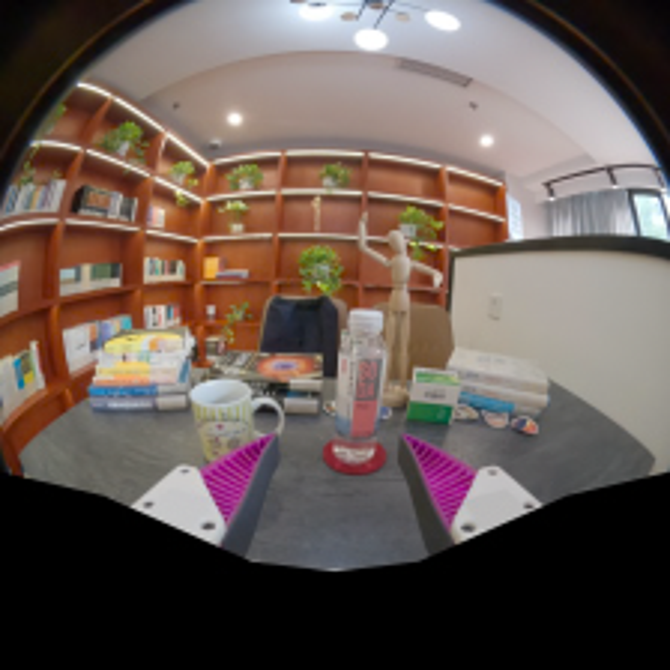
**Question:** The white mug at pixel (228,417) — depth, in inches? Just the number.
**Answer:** 10.5

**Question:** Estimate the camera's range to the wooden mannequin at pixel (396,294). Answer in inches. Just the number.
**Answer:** 18.2

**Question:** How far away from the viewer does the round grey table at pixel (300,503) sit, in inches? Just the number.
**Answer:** 9.4

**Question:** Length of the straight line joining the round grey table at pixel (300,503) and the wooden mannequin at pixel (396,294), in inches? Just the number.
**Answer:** 14.6

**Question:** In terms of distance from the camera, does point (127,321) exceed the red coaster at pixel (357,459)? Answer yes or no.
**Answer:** yes

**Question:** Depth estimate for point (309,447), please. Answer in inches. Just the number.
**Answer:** 13.7

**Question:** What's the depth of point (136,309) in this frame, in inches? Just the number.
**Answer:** 57.7

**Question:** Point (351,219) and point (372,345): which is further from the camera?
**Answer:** point (351,219)

